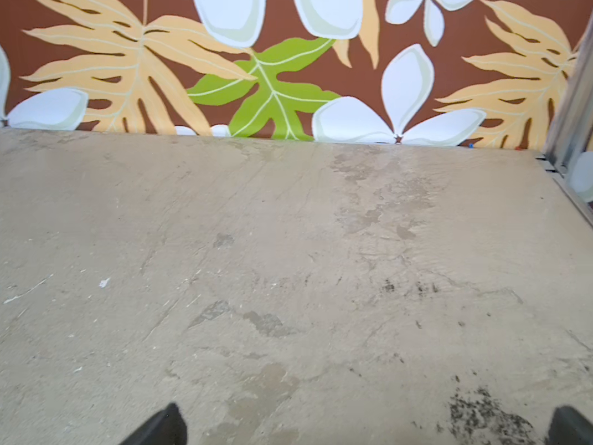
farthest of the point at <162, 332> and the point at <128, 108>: The point at <128, 108>.
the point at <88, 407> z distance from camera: 22.6 cm.
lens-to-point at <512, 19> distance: 39.4 cm.
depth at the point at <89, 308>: 27.9 cm.
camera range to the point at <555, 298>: 25.5 cm.
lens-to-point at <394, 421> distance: 20.2 cm.
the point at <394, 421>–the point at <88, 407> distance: 16.7 cm.
